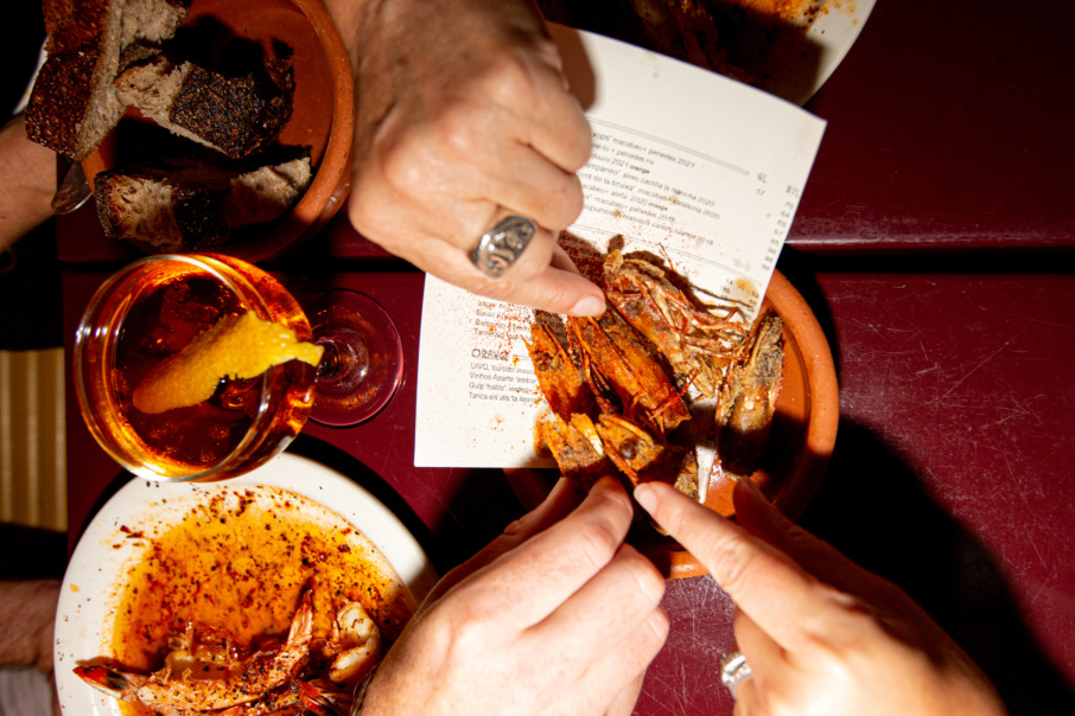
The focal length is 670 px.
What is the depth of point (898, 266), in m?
0.315
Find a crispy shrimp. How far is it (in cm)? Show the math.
Location: (750, 398)
Edges: (731, 473), (771, 313)
Apparent size = √((771 - 731)² + (473 - 313)²) = 165 px
True size ≈ 7.2 cm
Depth = focal length × true size / apparent size = 670 × 7.2 / 165 = 29.2 cm
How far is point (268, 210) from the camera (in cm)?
29.9
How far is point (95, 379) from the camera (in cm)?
24.6
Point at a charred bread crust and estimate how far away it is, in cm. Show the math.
Location: (198, 200)
Edges: (99, 217), (310, 179)
Apparent size = √((310 - 99)² + (217 - 179)²) = 214 px
True size ≈ 9.4 cm
Depth = focal length × true size / apparent size = 670 × 9.4 / 214 = 29.4 cm
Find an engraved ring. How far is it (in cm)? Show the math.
Location: (503, 245)
Edges: (478, 269), (529, 219)
Apparent size = √((529 - 478)² + (269 - 219)²) = 71 px
True size ≈ 2.3 cm
Depth = focal length × true size / apparent size = 670 × 2.3 / 71 = 21.7 cm
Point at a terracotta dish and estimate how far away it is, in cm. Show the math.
Location: (786, 445)
Edges: (631, 539), (833, 371)
Apparent size = √((833 - 631)² + (539 - 371)²) = 263 px
True size ≈ 10.8 cm
Depth = focal length × true size / apparent size = 670 × 10.8 / 263 = 27.5 cm
